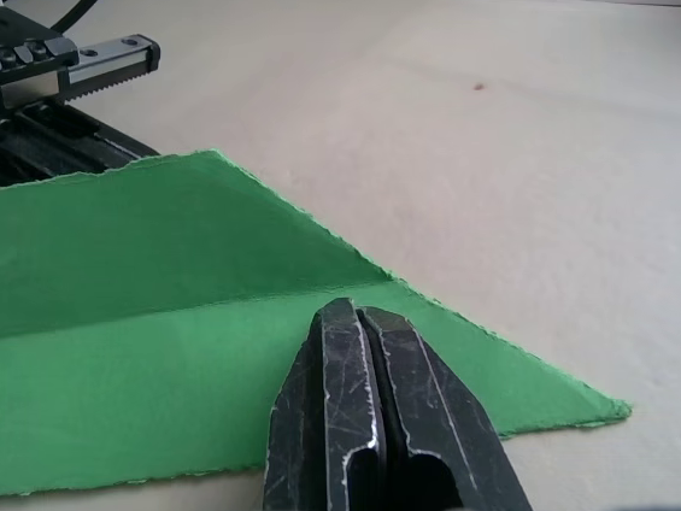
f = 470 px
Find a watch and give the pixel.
not found
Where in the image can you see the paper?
<157, 335>
